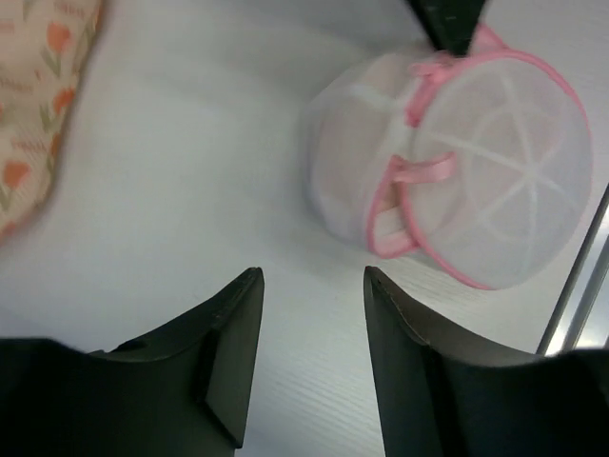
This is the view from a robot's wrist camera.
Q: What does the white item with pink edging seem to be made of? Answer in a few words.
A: Thin mesh fabric
Q: Relative to the camera, is the surface at (x=391, y=65) nearer than the surface at (x=476, y=306)?
A: yes
Q: How far does the surface at (x=401, y=77) lie from the point of view of this shot?
A: 214 millimeters
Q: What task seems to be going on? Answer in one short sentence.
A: A robot seems to be handling a white mesh item with pink trim.
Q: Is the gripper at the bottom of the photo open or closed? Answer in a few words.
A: It is open
Q: If I'm looking through this camera, how far away is the spot at (x=477, y=171)?
A: 209 millimeters
